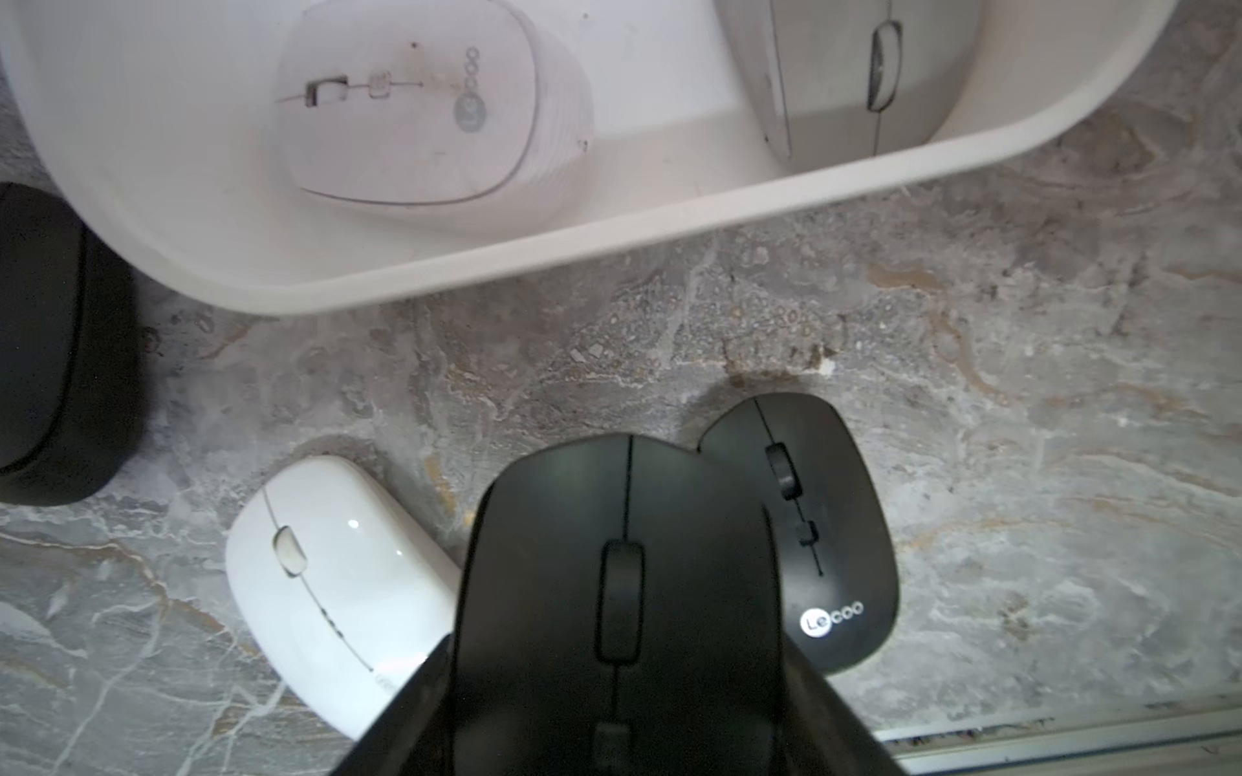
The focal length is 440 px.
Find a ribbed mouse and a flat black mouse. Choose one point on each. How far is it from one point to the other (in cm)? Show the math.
Ribbed mouse: pixel (416, 114), depth ≈ 12.1 cm
Flat black mouse: pixel (827, 538), depth ≈ 14.1 cm
Offset in the image plane ≈ 17.0 cm
Depth offset = 14.1 - 12.1 = 2.0 cm
Straight-line distance = √(offset in the image plane² + depth offset²) = √(17.0² + 2.0²) = 17.1 cm
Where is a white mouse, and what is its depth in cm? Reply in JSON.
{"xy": [336, 571], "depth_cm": 14.1}
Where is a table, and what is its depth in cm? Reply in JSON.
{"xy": [1008, 404], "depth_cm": 16.4}
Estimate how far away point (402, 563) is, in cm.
14.4
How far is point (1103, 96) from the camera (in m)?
0.09
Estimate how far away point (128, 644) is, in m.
0.17
